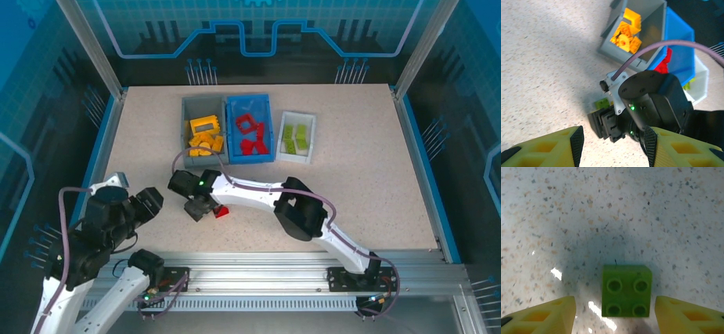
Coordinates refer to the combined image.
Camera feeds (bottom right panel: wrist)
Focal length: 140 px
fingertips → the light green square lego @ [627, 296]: 1.3 centimetres
